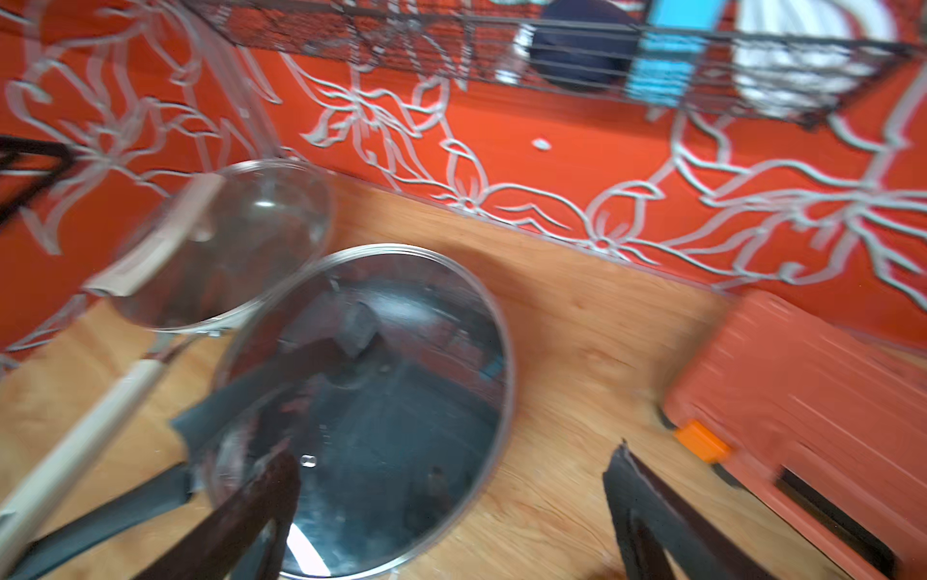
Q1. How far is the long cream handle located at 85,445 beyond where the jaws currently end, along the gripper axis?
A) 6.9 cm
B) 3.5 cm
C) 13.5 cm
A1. C)

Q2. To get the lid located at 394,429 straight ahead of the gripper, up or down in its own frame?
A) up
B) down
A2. B)

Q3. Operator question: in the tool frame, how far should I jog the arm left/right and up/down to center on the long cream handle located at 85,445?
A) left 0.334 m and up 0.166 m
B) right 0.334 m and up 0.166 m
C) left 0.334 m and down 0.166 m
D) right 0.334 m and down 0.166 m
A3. C)

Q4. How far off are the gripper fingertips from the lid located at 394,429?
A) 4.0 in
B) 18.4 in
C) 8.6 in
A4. C)

